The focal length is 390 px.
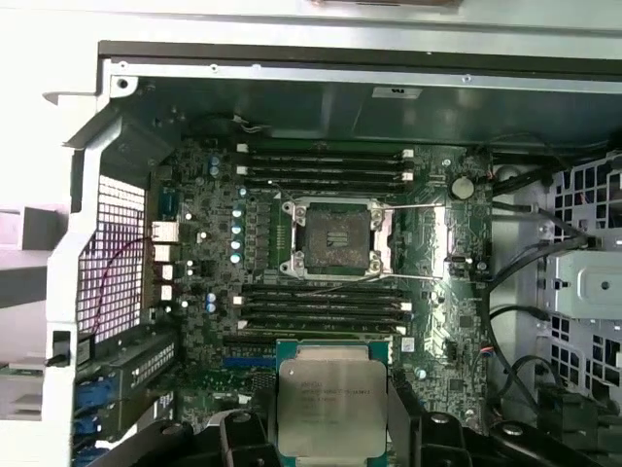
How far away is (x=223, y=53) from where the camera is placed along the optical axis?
0.680ft

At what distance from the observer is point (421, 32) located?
1.257 feet

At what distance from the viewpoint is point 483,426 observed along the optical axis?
35.2cm

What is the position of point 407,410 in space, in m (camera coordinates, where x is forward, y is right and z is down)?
(0.119, 0.031, 0.054)

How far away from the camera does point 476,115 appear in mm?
268

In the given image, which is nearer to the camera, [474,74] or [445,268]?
[474,74]

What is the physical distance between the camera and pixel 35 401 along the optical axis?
0.349 m

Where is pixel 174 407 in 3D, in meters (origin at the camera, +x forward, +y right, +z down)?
(0.351, -0.123, 0.155)

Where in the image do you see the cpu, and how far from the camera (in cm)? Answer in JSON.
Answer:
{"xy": [331, 408], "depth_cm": 15.1}

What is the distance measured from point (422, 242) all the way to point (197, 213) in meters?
0.208

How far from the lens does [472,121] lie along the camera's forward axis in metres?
0.284

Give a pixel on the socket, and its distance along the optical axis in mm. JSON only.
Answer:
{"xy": [337, 238], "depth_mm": 354}

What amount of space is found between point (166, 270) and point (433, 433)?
28.5cm

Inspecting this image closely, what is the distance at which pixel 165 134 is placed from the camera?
11.32 inches

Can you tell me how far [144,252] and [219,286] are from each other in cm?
7.2

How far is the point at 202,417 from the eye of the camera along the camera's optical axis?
352 mm

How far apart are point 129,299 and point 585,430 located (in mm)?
353

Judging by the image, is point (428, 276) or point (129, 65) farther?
point (428, 276)

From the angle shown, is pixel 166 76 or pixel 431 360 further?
pixel 431 360
